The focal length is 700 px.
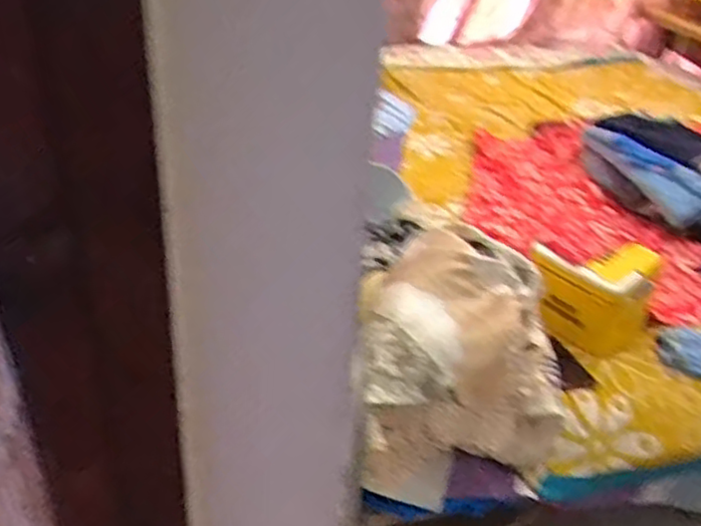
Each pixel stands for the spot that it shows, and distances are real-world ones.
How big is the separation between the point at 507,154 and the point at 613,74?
33.35 inches

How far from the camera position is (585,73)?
7.890 ft

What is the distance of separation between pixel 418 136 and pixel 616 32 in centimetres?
120.0

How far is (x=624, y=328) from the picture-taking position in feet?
4.088

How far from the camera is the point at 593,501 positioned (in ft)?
3.850

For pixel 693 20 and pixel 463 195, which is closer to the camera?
pixel 463 195

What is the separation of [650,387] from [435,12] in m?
1.671

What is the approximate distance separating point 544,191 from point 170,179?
151.9 centimetres

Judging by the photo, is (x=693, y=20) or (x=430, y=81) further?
(x=693, y=20)

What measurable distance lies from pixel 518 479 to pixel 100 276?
0.855 meters

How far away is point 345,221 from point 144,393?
0.476ft

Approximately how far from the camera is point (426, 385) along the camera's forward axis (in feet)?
3.162

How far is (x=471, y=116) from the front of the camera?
211.1 cm

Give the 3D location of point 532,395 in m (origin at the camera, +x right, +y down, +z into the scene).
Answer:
(0.264, 0.193, 1.005)

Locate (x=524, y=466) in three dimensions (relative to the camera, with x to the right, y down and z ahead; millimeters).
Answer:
(259, 303, 1032)

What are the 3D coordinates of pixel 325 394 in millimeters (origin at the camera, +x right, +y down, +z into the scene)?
(-17, 90, 479)

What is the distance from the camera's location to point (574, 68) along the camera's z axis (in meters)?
2.430

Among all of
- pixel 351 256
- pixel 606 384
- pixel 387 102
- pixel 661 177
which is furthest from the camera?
pixel 387 102

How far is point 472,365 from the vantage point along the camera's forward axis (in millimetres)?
954

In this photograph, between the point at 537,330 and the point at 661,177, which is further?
the point at 661,177

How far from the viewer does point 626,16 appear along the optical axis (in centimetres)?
245.3

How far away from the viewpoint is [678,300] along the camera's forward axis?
1.426 m

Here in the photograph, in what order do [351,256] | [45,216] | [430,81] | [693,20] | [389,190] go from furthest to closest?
[693,20]
[430,81]
[389,190]
[351,256]
[45,216]
